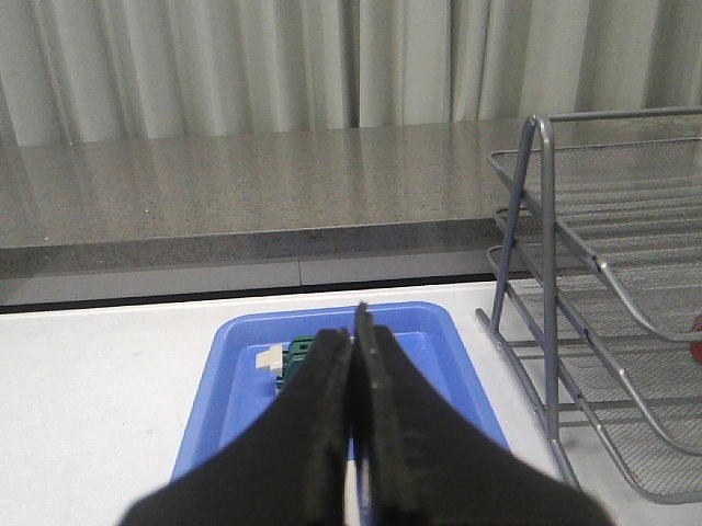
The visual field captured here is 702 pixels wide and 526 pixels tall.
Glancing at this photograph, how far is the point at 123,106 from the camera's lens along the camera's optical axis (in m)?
1.307

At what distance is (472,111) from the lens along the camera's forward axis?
130.2cm

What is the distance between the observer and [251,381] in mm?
561

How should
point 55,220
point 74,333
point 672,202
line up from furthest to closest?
1. point 55,220
2. point 74,333
3. point 672,202

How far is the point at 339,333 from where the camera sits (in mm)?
113

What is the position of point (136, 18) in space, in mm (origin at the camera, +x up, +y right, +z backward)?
(490, -478, -1203)

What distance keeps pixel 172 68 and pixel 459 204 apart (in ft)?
2.816

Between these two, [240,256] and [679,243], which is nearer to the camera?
[679,243]

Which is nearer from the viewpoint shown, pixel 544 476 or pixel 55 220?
pixel 544 476

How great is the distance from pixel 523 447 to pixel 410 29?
100.5 centimetres

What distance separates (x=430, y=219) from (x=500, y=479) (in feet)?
2.149

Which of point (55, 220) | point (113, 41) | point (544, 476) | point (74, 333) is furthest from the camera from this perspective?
point (113, 41)

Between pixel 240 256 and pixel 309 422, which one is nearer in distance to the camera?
pixel 309 422

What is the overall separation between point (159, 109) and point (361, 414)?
1.331 m

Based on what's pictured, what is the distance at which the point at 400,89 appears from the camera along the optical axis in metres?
1.297

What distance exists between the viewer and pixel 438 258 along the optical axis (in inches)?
28.80

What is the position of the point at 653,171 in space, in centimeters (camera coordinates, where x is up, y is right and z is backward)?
(7.7, 34.5, -62.2)

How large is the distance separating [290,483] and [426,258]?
677 mm

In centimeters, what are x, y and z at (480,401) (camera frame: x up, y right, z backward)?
(-14.3, 11.3, -47.5)

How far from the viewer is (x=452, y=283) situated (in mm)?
754

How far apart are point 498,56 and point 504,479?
4.303 feet

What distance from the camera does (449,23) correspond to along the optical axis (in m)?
1.229

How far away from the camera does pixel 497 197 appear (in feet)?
2.543
